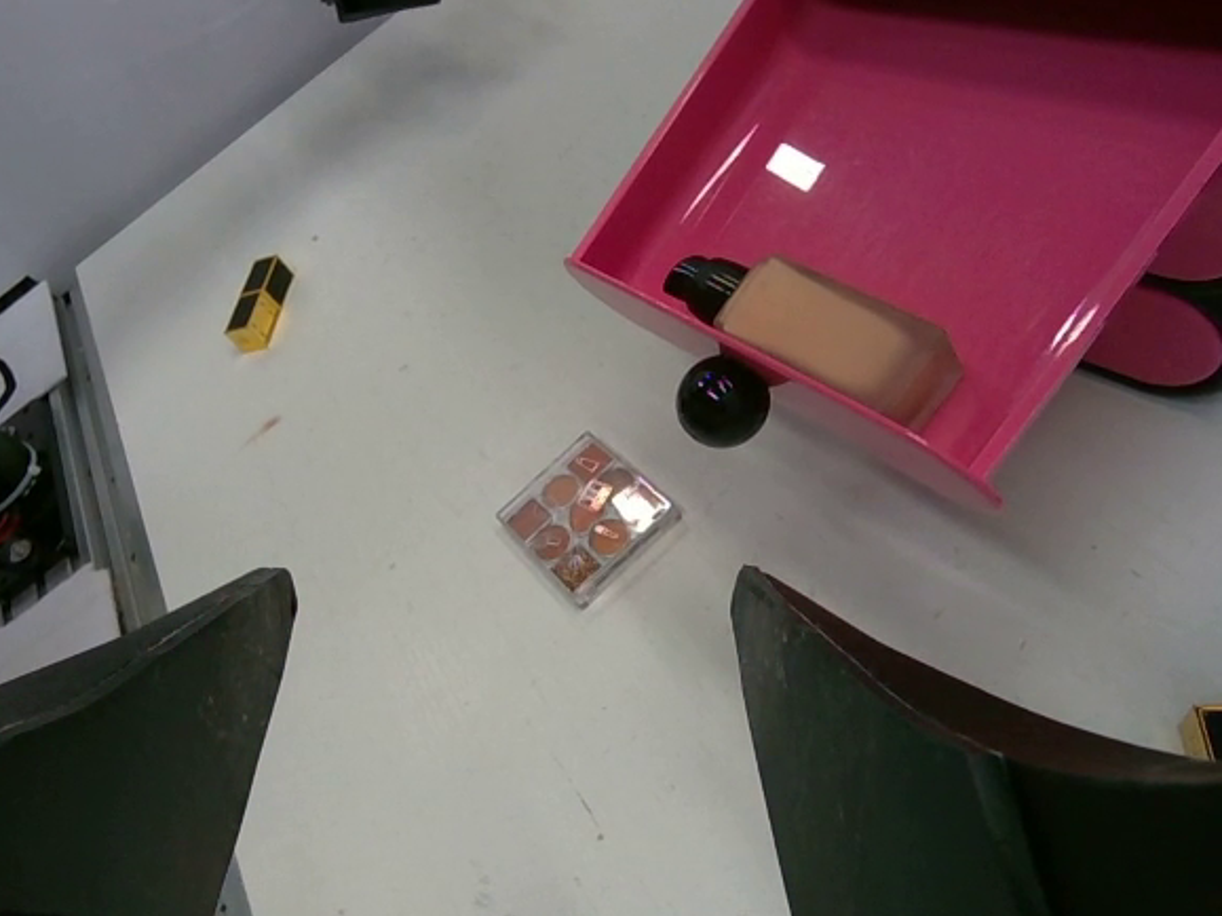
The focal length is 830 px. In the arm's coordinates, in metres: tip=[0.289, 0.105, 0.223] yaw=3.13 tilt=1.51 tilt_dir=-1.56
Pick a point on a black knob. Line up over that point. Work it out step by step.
Black knob: at (720, 397)
Where the gripper would land: (736, 843)
Offset right in the picture: about 0.033 m
Offset up in the picture: about 0.107 m
Picture right, in the arm's axes = (cos(yaw), sin(yaw)) = (cos(3.13), sin(3.13)) = (-1.000, 0.012)
Picture up, in the arm's axes = (-sin(yaw), cos(yaw)) = (-0.012, -1.000)
Move = offset right * picture right + offset up * picture up = 0.033 * (-1.000, 0.012) + 0.107 * (-0.012, -1.000) = (-0.034, -0.107) m
Target = tip + move = (0.289, 0.105) + (-0.034, -0.107) = (0.255, -0.002) m
Length of the move = sqrt((-0.034)^2 + (-0.107)^2) = 0.112 m
Already lined up (within 0.02 m)? 0.112 >= 0.02, so no
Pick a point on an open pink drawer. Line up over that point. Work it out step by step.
Open pink drawer: at (969, 127)
Where the gripper would land: (736, 843)
Offset right in the picture: about 0.129 m
Offset up in the picture: about 0.187 m
Picture right, in the arm's axes = (cos(yaw), sin(yaw)) = (cos(3.13), sin(3.13)) = (-1.000, 0.012)
Picture up, in the arm's axes = (-sin(yaw), cos(yaw)) = (-0.012, -1.000)
Move = offset right * picture right + offset up * picture up = 0.129 * (-1.000, 0.012) + 0.187 * (-0.012, -1.000) = (-0.131, -0.185) m
Target = tip + move = (0.289, 0.105) + (-0.131, -0.185) = (0.158, -0.080) m
Length of the move = sqrt((-0.131)^2 + (-0.185)^2) = 0.227 m
Already lined up (within 0.02 m)? 0.227 >= 0.02, so no
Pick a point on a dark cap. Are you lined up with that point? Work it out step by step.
Dark cap: at (708, 285)
Where the gripper would land: (736, 843)
Offset right in the picture: about 0.035 m, ignoring height (the point only appears left of the landing spot because of the viewpoint)
Offset up in the picture: about 0.151 m
Picture right, in the arm's axes = (cos(yaw), sin(yaw)) = (cos(3.13), sin(3.13)) = (-1.000, 0.012)
Picture up, in the arm's axes = (-sin(yaw), cos(yaw)) = (-0.012, -1.000)
Move = offset right * picture right + offset up * picture up = 0.035 * (-1.000, 0.012) + 0.151 * (-0.012, -1.000) = (-0.037, -0.151) m
Target = tip + move = (0.289, 0.105) + (-0.037, -0.151) = (0.252, -0.046) m
Length of the move = sqrt((-0.037)^2 + (-0.151)^2) = 0.155 m
Lined up (within 0.02 m)? 0.155 >= 0.02, so no
